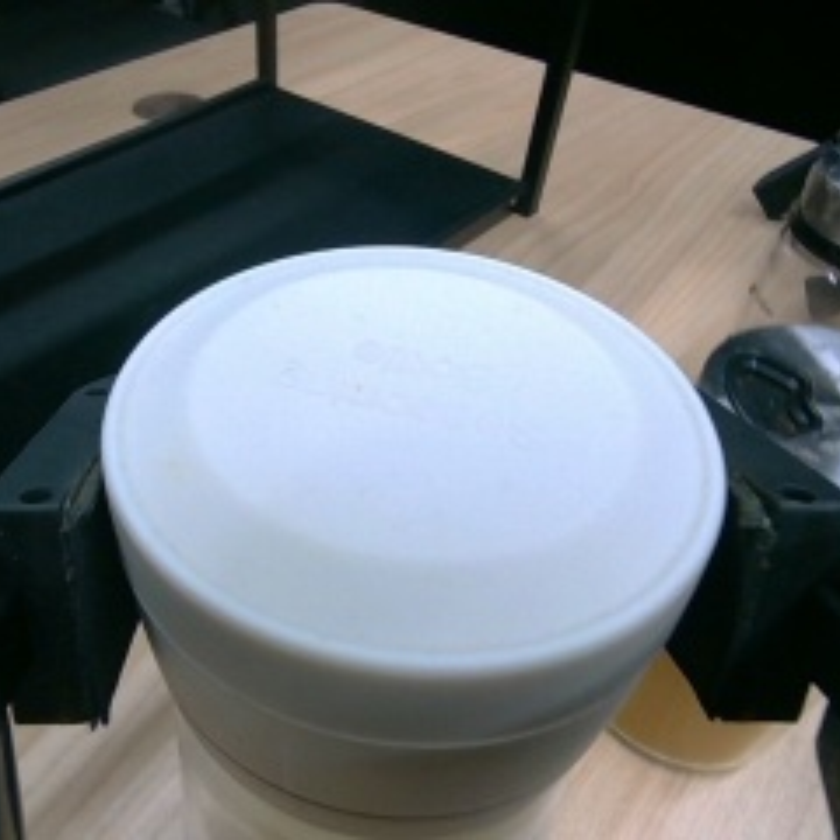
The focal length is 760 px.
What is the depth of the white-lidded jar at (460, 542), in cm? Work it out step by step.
Real size ≈ 5.6 cm
Opposite edges: (120, 542), (715, 542)
Size in pixels = 715 - 120 = 595 px
Depth = focal length * real size / size in pixels = 760 * 5.6 / 595 = 7.2 cm
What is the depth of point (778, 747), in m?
0.238
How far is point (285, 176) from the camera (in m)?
0.455
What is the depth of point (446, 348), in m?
0.089
